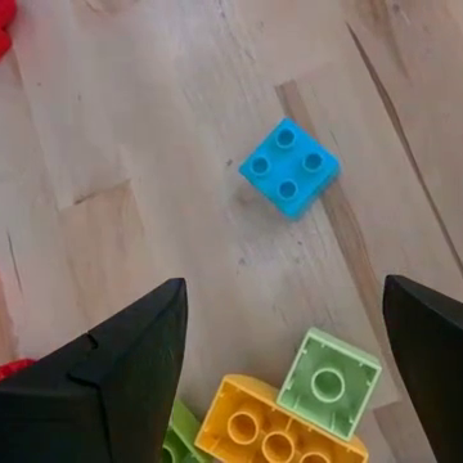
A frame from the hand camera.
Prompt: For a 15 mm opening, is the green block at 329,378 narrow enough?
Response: No

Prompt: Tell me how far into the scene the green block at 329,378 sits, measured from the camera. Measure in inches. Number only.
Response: 6.6

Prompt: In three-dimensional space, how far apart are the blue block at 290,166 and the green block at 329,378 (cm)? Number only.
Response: 8.9

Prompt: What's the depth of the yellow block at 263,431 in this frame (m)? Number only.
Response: 0.173

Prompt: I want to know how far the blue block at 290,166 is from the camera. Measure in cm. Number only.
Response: 18.1

